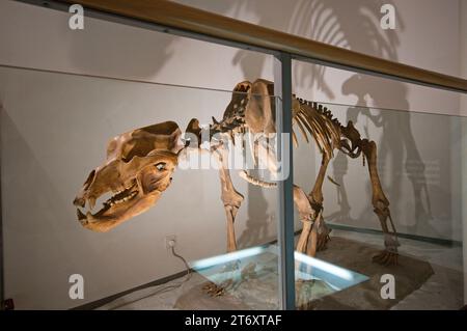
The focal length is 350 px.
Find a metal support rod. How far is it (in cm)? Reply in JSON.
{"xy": [286, 177], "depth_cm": 140.5}
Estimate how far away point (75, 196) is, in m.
1.107
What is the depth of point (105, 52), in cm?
302.7
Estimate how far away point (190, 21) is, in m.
1.122
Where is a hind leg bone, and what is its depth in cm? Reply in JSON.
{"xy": [381, 208], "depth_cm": 222.9}
